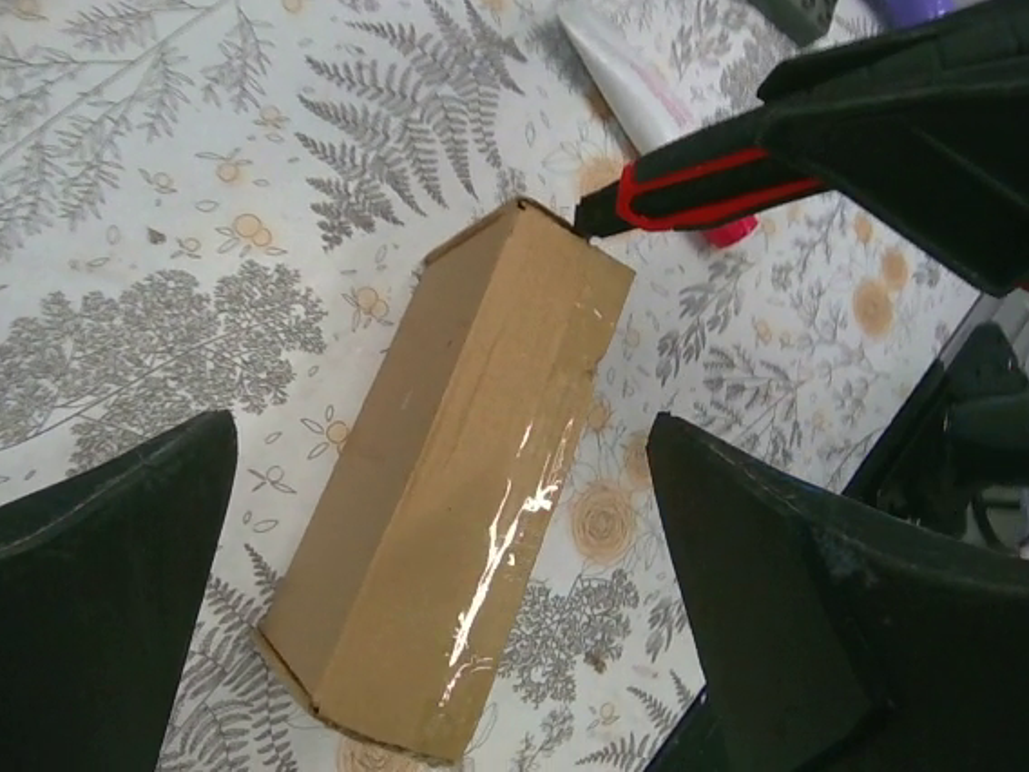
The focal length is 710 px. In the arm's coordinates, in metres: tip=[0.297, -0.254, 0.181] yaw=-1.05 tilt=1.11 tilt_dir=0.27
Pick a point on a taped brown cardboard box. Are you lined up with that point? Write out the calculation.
Taped brown cardboard box: at (384, 631)
Spot straight below the gripper: (275, 449)
Gap right in the image ≈ 0.015 m
Gap up in the image ≈ -0.056 m
Image right, in the arm's axes = (cos(yaw), sin(yaw)) = (cos(-1.05), sin(-1.05)) = (0.498, -0.867)
Image up, in the arm's axes = (-sin(yaw), cos(yaw)) = (0.867, 0.498)
Move = gap right · image right + gap up · image up = 0.015 · (0.498, -0.867) + (-0.056) · (0.867, 0.498) = (-0.041, -0.041) m
New position = tip + move = (0.297, -0.254) + (-0.041, -0.041) = (0.256, -0.295) m
Length of the move = √((-0.041)² + (-0.041)²) = 0.058 m
Lined up (within 0.02 m)? 0.058 ≥ 0.02, so no
